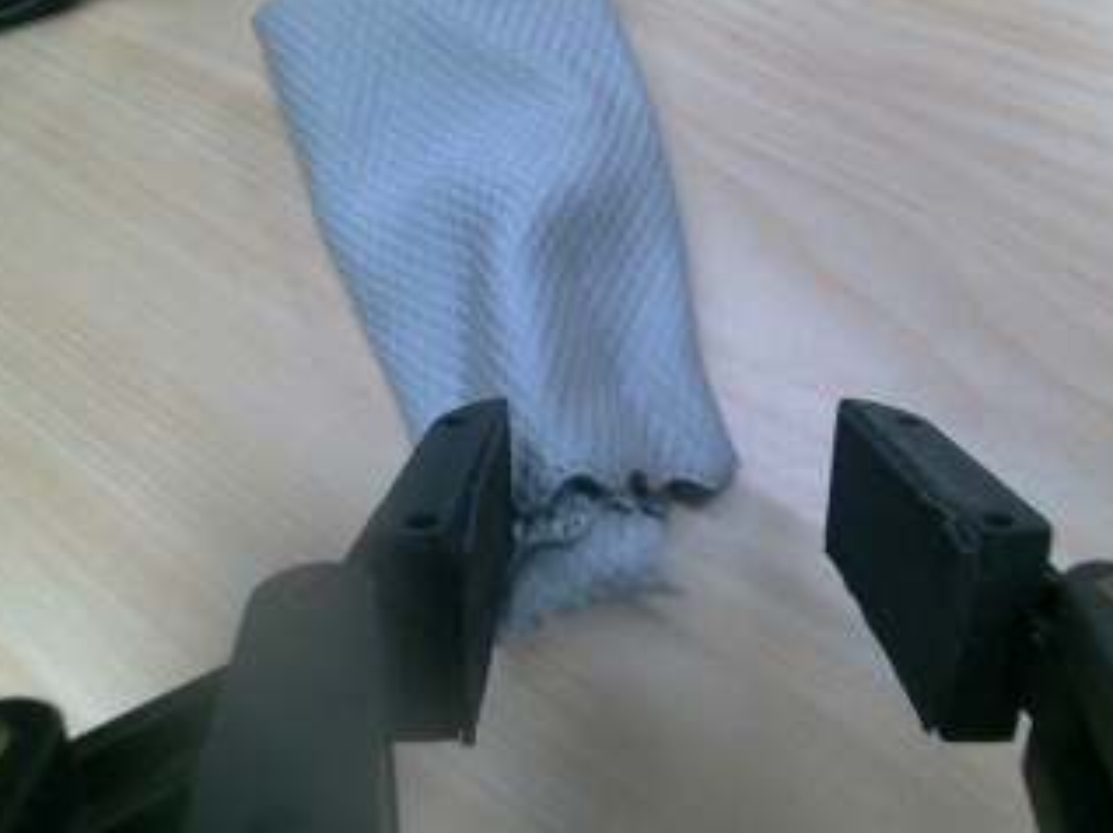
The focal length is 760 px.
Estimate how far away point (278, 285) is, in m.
0.157
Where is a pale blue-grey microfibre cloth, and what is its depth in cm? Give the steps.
Location: (463, 96)
Endpoints: (364, 326), (676, 224)
Apparent size = sqrt((676 - 364)**2 + (326 - 224)**2) = 328 px
Physical size ~ 6.2 cm
Depth = focal length * physical size / apparent size = 760 * 6.2 / 328 = 14.4 cm
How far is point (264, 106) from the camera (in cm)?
16.9
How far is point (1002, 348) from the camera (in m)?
0.140
